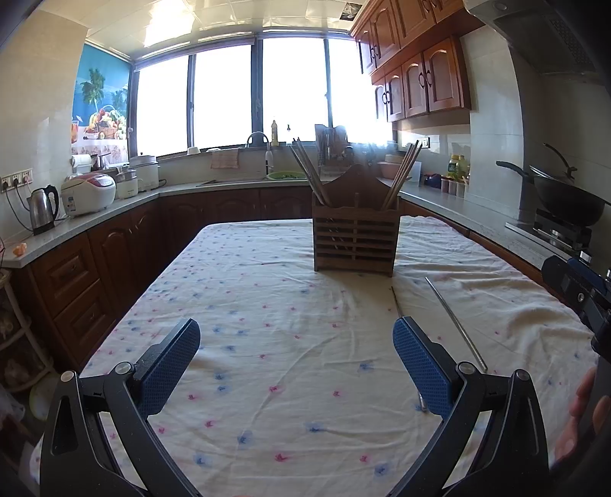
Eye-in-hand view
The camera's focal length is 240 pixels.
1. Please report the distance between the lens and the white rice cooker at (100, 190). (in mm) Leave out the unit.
864
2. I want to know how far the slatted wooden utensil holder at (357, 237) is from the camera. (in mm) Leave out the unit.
376
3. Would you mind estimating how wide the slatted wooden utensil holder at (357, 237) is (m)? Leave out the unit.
0.143
